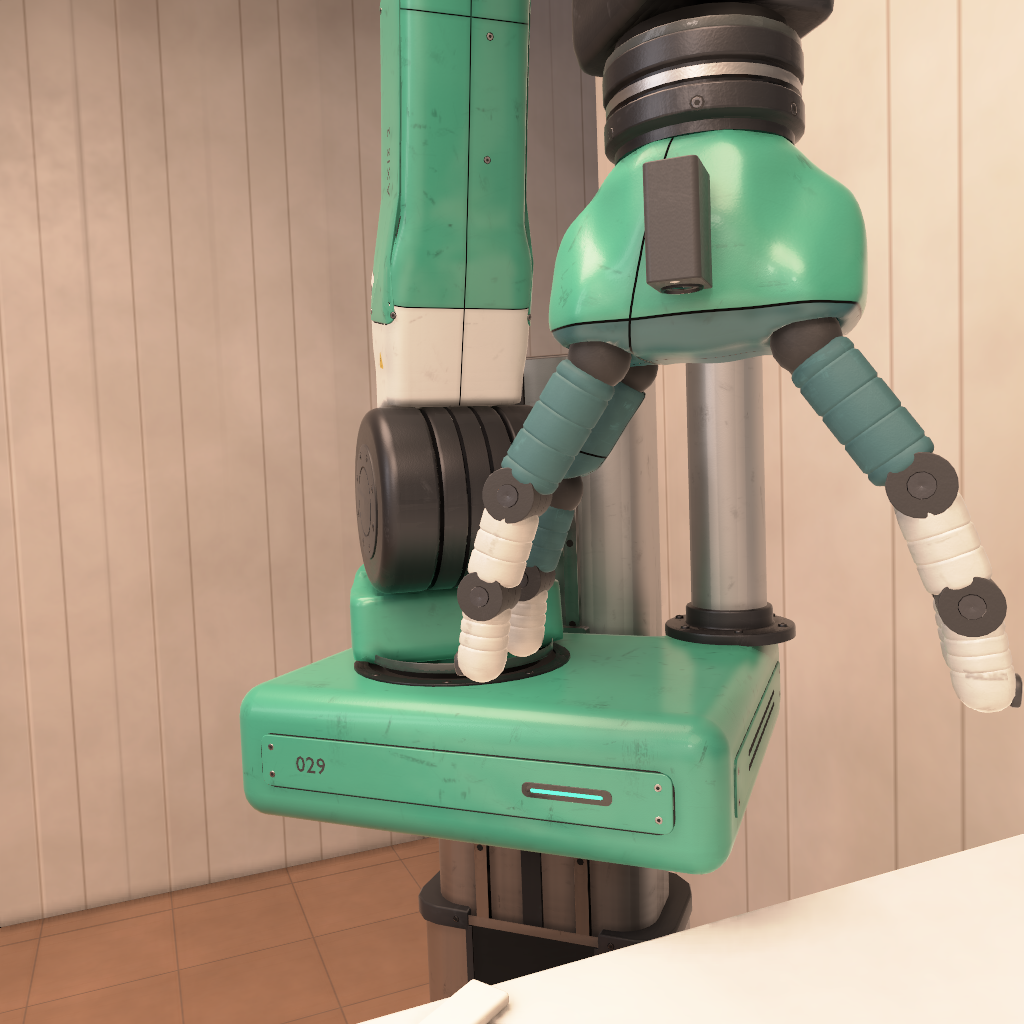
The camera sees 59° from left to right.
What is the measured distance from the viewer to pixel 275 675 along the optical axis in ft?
8.04

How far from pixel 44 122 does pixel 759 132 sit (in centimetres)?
241.8

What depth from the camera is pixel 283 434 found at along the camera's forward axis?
2.43 m

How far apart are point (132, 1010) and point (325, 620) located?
1.01 meters

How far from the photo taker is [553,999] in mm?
376

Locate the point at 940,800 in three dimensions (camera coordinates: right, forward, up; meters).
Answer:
(0.504, 1.054, -0.339)

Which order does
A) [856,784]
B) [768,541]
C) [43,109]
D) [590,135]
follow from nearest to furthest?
[856,784]
[768,541]
[43,109]
[590,135]

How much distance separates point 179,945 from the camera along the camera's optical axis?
2.10m

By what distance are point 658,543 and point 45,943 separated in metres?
2.13

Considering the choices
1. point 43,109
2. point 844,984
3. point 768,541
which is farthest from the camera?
point 43,109

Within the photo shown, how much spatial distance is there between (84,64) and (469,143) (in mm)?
2175

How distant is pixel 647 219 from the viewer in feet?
0.76

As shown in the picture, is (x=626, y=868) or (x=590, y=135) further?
(x=590, y=135)

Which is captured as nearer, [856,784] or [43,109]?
[856,784]

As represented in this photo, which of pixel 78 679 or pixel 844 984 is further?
pixel 78 679

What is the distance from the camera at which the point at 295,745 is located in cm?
51.0

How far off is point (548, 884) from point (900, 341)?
29.81 inches

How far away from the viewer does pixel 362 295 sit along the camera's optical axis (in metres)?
2.50

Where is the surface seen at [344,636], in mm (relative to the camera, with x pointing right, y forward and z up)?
(-471, 2520, -350)

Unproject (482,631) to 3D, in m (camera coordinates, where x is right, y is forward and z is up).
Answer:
(-0.009, 0.286, -0.038)

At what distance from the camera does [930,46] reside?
100.5 centimetres

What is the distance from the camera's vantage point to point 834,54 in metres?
1.14

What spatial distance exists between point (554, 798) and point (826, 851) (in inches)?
37.21
